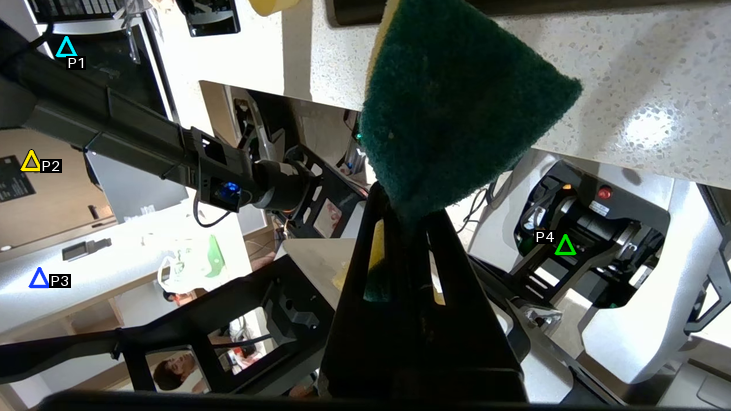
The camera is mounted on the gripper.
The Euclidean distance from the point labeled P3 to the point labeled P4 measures 343.2cm.
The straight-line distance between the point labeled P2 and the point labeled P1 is 213.1cm.
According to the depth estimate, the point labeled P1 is 106.3cm from the camera.
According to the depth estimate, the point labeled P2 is 259.2cm from the camera.
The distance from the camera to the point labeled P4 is 96.5cm.
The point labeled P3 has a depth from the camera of 272.9cm.
